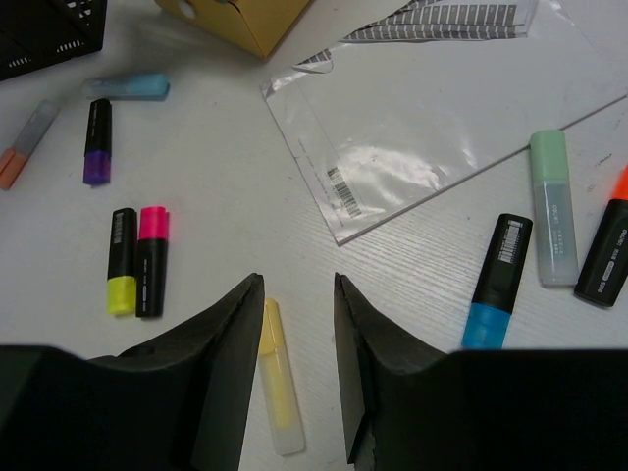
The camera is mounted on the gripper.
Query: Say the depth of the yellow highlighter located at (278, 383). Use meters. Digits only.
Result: 0.296
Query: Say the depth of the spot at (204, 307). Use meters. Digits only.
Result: 0.344
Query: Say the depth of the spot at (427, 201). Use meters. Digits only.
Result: 0.316
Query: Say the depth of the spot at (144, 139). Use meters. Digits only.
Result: 0.418
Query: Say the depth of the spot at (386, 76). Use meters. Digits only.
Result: 0.351
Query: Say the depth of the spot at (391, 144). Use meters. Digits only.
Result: 0.334
